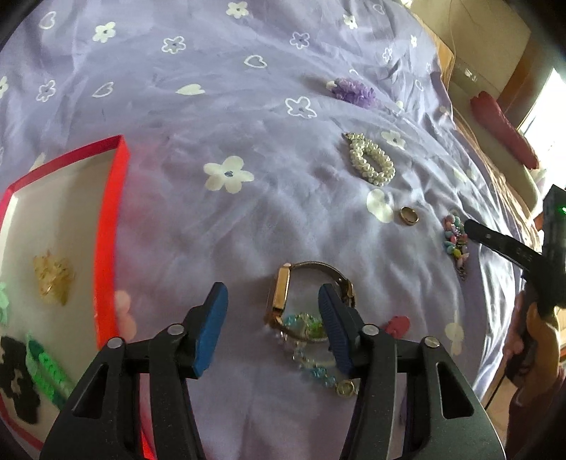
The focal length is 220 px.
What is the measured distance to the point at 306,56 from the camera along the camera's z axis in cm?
32.4

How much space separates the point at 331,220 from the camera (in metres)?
0.18

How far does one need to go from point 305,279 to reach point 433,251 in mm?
146

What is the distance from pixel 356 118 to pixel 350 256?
0.711 ft

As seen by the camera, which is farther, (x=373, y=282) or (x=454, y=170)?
(x=454, y=170)

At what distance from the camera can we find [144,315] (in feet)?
0.39

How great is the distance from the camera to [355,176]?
20.6cm

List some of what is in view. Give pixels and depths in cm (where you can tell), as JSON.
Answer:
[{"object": "gold watch", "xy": [281, 297], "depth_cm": 12.4}, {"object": "clear bead bracelet", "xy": [308, 350]}, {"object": "pink clip", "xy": [398, 324], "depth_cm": 12.8}, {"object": "purple flower tie", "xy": [354, 90]}, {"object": "green clip", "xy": [46, 368]}, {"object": "pearl hair tie", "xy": [371, 163]}]

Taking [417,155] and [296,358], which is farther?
[417,155]

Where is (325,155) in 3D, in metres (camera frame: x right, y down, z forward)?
(0.055, -0.080, 0.210)

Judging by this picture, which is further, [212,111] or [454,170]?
[454,170]

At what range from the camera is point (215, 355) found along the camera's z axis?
114mm

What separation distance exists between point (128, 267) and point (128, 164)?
0.10 m

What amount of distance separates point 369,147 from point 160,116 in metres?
0.24

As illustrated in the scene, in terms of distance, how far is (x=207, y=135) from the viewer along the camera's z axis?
0.637 feet

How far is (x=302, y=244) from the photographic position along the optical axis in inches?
6.38

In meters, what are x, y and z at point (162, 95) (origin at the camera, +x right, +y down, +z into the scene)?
(-0.138, -0.173, 0.208)

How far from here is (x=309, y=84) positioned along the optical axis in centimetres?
29.1
